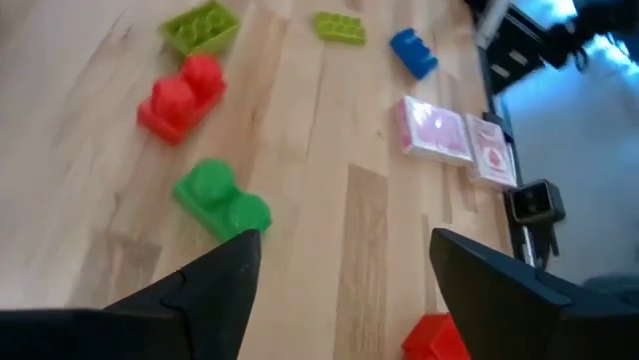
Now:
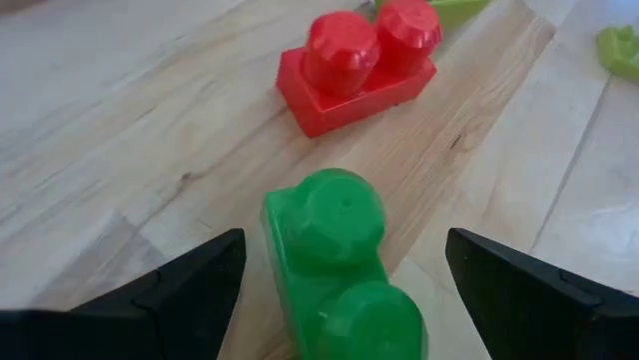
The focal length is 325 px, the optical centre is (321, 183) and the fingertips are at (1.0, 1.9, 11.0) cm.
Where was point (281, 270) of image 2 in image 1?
[200, 215]
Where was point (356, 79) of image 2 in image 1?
[188, 108]
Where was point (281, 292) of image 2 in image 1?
[202, 224]
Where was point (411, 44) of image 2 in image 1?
[207, 80]
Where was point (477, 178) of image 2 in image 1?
[271, 131]
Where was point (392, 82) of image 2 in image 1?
[207, 100]
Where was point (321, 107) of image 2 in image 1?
[177, 131]
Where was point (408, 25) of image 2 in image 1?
[201, 72]
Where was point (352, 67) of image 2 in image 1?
[184, 107]
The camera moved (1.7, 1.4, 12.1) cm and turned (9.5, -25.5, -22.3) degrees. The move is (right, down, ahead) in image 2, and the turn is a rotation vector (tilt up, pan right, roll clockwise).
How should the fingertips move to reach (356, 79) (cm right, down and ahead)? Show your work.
Same point in image 1: (188, 108)
Lens distortion: small
Corrected for the turn = (188, 108) rotated by (-9.5, 25.5, 22.3) degrees = (362, 151)
Parallax in y = 151 - 79 = 72 px
Pixels from centre = 151 - 183 = -32 px
Depth = (focal length · move down - pixels from centre · move ahead) / parallax = (325 · 1.4 - (-32) · 12.1) / 72 = (455 - (-387.2)) / 72 = 842.2 / 72 = 11.7 cm
Right of the camera = (x - centre x) · depth / focal length = (356 - 321) · 11.7 / 325 = 1.3 cm
Down from the camera = (y - centre y) · depth / focal length = (79 - 183) · 11.7 / 325 = -3.7 cm
From the fingertips = (right, down, depth) - fingertips = (1.3, -3.7, 11.7) - (1.0, 1.9, 11.0) = (0.3, -5.6, 0.7) cm
If I closed now, would that point be between the fingertips? no
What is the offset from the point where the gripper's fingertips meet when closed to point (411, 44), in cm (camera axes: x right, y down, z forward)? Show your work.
Same point in image 1: (207, 80)
Lens distortion: small
Corrected for the turn = (207, 80) rotated by (-9.5, 25.5, 22.3) degrees = (388, 133)
Parallax in y = 133 - 44 = 89 px
Pixels from centre = 133 - 183 = -50 px
Depth = (focal length · move down - pixels from centre · move ahead) / parallax = (325 · 1.4 - (-50) · 12.1) / 89 = (455 - (-605)) / 89 = 1060 / 89 = 11.9 cm
Right of the camera = (x - centre x) · depth / focal length = (411 - 321) · 11.9 / 325 = 3.3 cm
Down from the camera = (y - centre y) · depth / focal length = (44 - 183) · 11.9 / 325 = -5.1 cm
From the fingertips = (right, down, depth) - fingertips = (3.3, -5.1, 11.9) - (1.0, 1.9, 11.0) = (2.3, -7.0, 0.9) cm
If I closed now, would that point be between the fingertips? no
